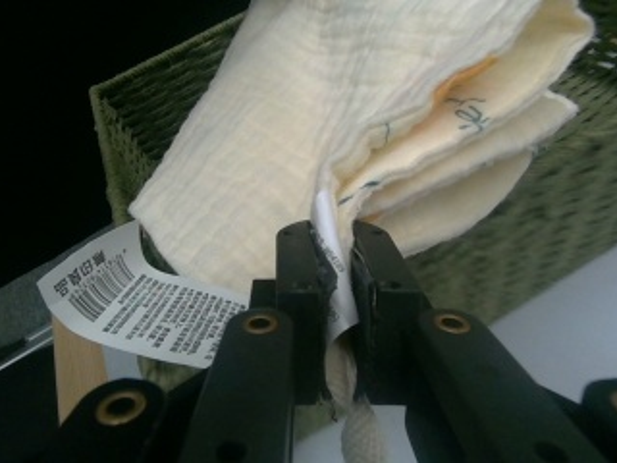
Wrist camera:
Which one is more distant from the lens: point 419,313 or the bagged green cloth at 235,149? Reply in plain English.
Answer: The camera can't see the bagged green cloth from here.
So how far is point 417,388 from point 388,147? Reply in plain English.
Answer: Somewhere around 6.9 cm.
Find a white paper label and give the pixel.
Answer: 137,298
